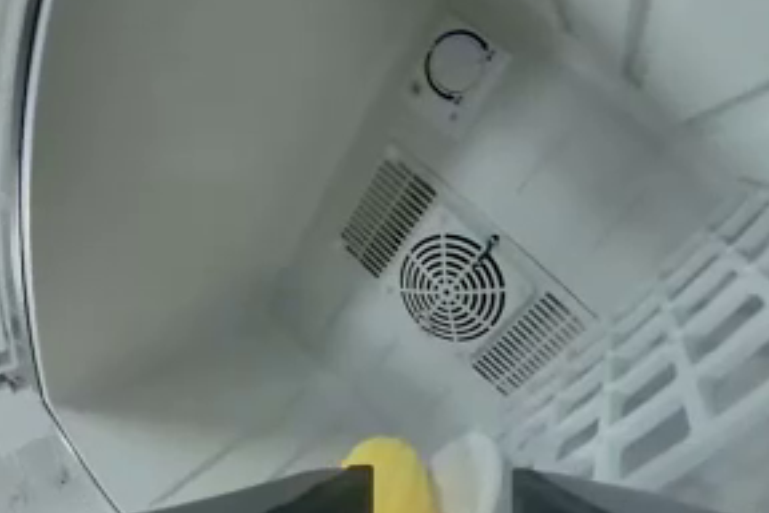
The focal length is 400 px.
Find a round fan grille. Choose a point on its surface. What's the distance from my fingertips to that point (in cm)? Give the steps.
Where the fingertips would meet: pixel (409, 458), depth ≈ 10.7 cm
Round fan grille: pixel (452, 279), depth ≈ 27.9 cm
Ahead = object depth − fingertip depth = 27.9 − 10.7 = 17.2 cm
Right of the fingertips ≈ 2.0 cm
Down from the fingertips ≈ -4.5 cm
Straight-line distance = √(ahead² + right² + down²) = √(17.2² + 2.0² + (-4.5)²) = 17.9 cm
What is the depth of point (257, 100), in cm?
19.4
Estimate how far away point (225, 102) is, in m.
0.18
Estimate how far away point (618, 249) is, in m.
0.23
